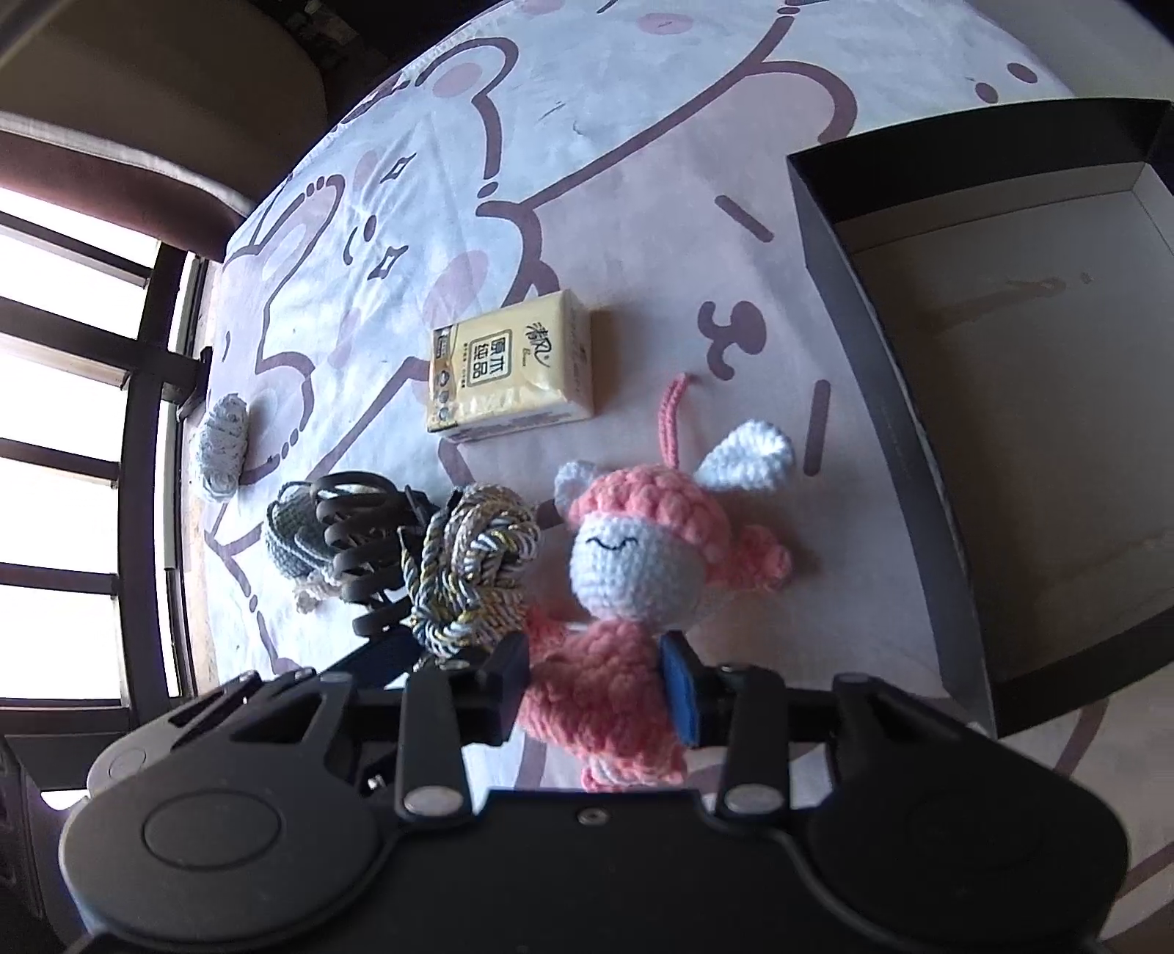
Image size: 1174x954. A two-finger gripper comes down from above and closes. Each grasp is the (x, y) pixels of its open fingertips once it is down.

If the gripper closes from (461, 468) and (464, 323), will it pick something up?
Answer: Yes

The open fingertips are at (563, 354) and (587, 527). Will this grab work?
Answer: No

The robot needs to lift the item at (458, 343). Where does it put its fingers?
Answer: [[528, 456], [586, 283]]

